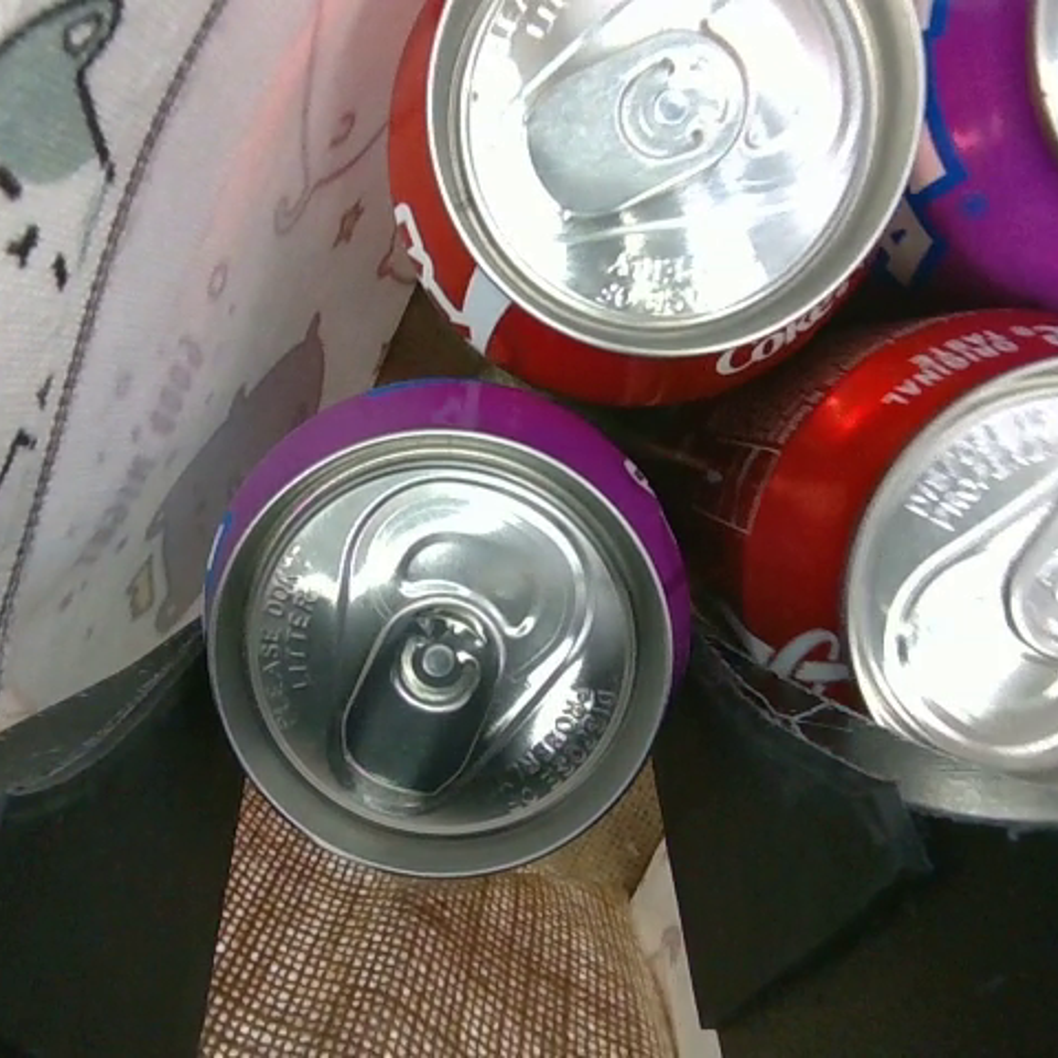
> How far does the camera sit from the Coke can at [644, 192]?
0.090 meters
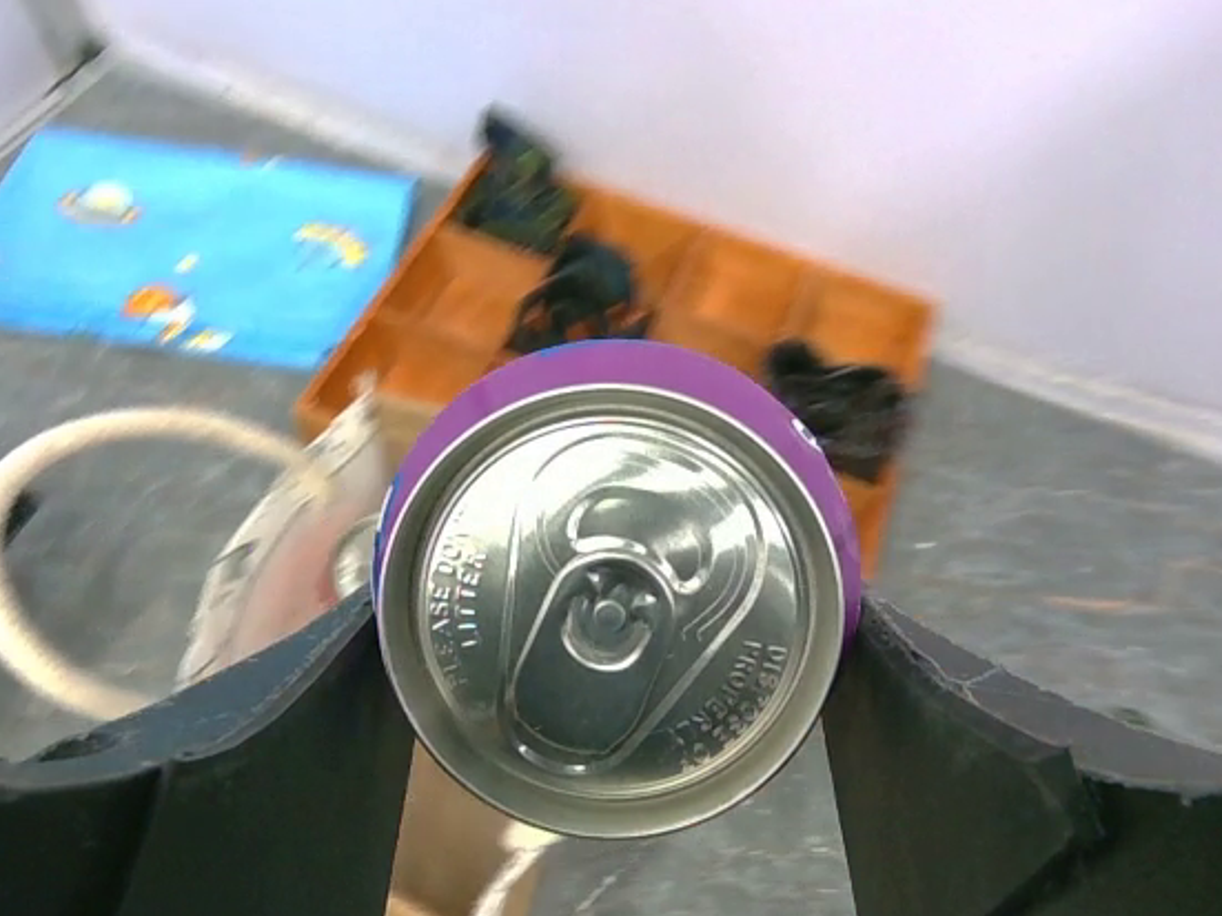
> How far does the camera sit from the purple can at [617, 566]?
0.099 meters
